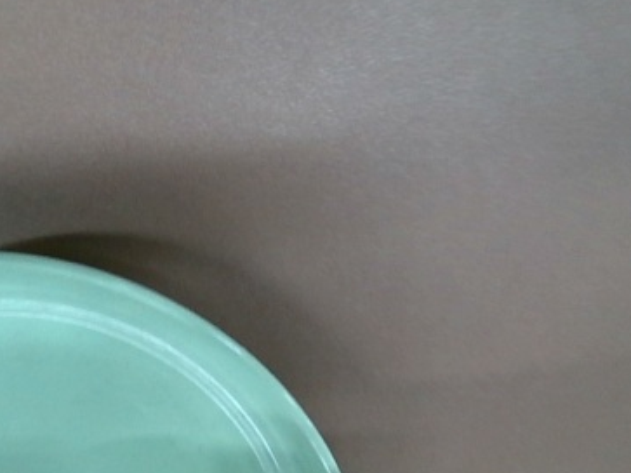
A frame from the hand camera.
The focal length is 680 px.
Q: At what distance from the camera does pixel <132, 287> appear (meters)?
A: 0.157 meters
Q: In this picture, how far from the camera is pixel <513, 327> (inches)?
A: 7.8 inches
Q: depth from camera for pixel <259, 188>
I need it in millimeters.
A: 185 millimeters
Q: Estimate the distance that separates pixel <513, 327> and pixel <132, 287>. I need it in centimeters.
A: 10.9 centimeters
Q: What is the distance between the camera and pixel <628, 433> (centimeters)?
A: 20.7 centimeters
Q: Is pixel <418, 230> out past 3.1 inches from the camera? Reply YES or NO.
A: YES
